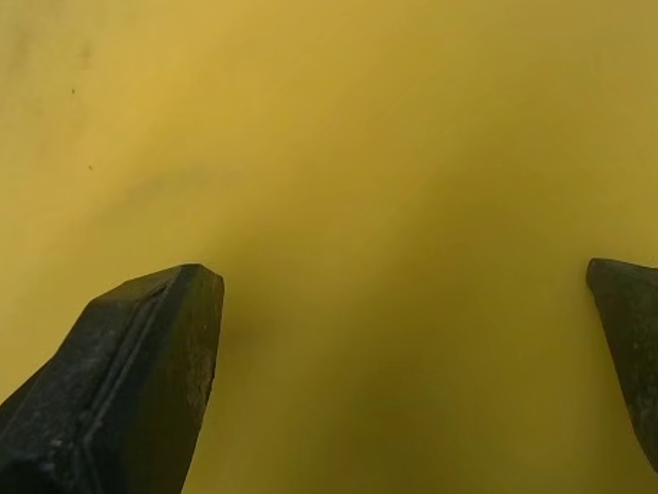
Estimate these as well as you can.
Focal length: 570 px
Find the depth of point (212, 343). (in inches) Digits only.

3.4

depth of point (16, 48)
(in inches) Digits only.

5.8

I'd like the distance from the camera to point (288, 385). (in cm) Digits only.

9.3

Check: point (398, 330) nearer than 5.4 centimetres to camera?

no

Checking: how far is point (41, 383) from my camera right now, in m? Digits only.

0.065

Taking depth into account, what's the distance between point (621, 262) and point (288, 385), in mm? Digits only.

58

